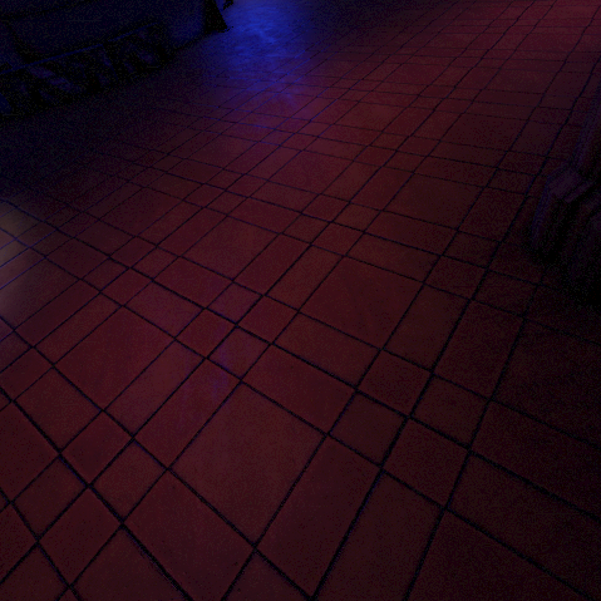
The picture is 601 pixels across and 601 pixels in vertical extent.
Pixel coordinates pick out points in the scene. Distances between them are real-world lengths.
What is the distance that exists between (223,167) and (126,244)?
6.46 ft

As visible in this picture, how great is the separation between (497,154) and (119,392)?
5.25 m

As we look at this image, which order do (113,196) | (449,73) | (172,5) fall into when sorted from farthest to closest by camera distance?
(172,5) > (449,73) > (113,196)

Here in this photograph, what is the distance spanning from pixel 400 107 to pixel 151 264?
4769 millimetres

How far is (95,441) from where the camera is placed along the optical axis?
333 cm

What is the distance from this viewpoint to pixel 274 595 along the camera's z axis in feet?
8.34

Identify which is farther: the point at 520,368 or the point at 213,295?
the point at 213,295

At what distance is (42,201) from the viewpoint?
6.15 m

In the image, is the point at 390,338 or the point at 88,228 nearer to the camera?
the point at 390,338

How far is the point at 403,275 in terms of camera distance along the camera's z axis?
4.10 metres

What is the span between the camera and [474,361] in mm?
3383

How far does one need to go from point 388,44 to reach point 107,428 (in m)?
9.22

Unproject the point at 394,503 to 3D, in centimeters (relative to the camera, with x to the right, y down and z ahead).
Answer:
(61, 133, 279)

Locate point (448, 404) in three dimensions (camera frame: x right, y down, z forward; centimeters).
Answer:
(111, 78, 318)

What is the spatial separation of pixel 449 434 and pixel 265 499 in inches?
54.8

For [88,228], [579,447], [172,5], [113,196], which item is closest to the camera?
[579,447]

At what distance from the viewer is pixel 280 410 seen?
3.31 m

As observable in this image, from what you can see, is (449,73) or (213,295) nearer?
(213,295)

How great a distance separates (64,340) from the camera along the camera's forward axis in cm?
411

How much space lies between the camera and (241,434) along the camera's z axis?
10.6 feet

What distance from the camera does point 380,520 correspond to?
8.98ft

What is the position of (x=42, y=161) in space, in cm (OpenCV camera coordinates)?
(-493, -266, 718)

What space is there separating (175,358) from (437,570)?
257 cm
